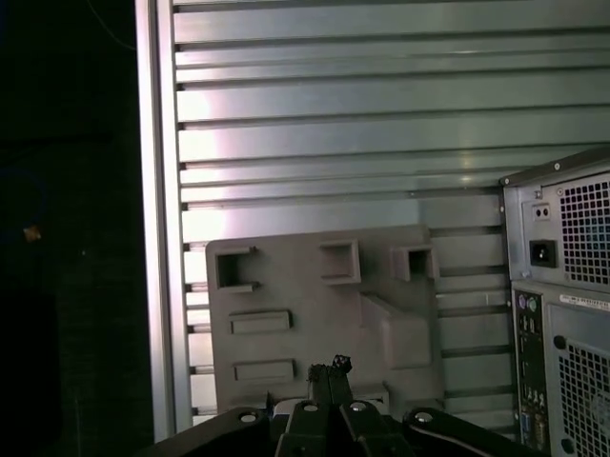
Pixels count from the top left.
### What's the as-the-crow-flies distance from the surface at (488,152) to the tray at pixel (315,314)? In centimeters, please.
23.6

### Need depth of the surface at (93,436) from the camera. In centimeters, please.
114.1

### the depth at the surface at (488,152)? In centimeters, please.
37.7

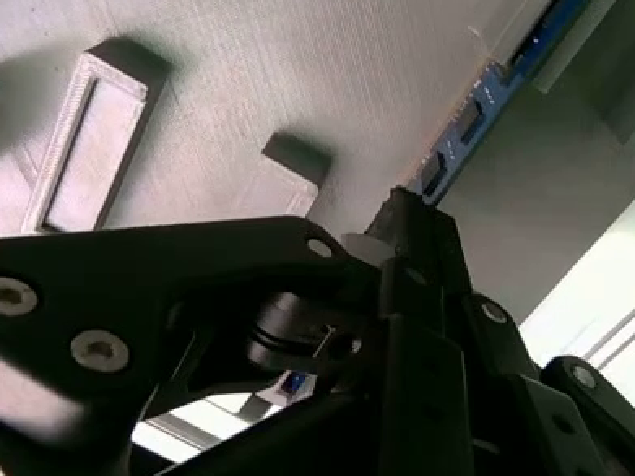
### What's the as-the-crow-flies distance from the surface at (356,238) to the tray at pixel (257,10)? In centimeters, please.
6.2

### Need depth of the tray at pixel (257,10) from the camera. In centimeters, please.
15.8

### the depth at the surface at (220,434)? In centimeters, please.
23.3

